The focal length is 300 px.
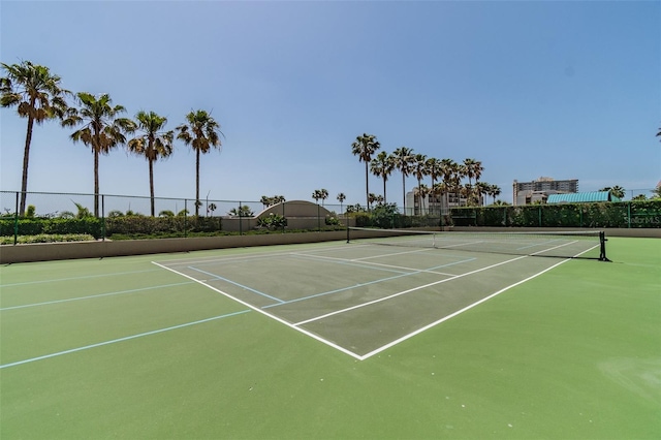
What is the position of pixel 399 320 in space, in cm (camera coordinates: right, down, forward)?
(115, 169, 511)

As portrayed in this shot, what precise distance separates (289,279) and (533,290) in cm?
615

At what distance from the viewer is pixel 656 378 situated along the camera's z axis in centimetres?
322

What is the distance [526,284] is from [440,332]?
4598 mm

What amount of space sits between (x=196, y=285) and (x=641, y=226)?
33.0 metres

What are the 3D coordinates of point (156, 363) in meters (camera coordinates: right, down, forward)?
(-2.14, 1.76, 3.75)

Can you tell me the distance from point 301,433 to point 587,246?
69.0ft

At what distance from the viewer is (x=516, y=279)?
8.41 metres

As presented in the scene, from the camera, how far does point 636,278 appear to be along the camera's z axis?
8359 mm

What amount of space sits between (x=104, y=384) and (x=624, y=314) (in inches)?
308

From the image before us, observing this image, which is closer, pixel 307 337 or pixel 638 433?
pixel 638 433

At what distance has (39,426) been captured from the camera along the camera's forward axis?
8.60 ft

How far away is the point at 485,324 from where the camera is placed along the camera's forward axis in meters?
4.89

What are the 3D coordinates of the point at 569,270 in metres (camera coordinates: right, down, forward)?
(7.67, 1.61, 9.77)

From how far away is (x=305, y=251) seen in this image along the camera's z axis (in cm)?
1683

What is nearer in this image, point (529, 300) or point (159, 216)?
point (529, 300)

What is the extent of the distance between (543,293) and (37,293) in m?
11.9

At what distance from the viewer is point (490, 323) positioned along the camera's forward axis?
16.2ft

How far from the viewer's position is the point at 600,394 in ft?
9.68

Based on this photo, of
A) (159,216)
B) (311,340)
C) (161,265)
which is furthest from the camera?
(159,216)

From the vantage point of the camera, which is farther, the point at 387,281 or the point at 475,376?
the point at 387,281

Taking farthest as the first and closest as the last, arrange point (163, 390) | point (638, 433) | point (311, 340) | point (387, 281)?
1. point (387, 281)
2. point (311, 340)
3. point (163, 390)
4. point (638, 433)

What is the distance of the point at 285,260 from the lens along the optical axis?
12.9m
